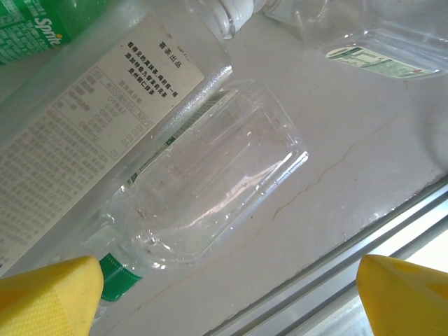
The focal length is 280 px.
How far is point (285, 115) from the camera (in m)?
0.21
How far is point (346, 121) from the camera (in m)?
0.23
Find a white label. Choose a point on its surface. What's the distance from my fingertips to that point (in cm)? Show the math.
Where the fingertips would meet: pixel (229, 270), depth ≈ 9.4 cm
White label: pixel (59, 157), depth ≈ 10.6 cm
Ahead = object depth - fingertip depth = 10.6 - 9.4 = 1.2 cm
Right of the fingertips ≈ -6.5 cm
Down from the fingertips ≈ -3.9 cm
Total distance = sqrt(ahead^2 + right^2 + down^2) = sqrt(1.2^2 + (-6.5)^2 + (-3.9)^2) = 7.7 cm
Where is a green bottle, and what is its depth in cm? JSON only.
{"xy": [35, 26], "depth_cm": 10.4}
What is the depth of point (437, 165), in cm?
28.6
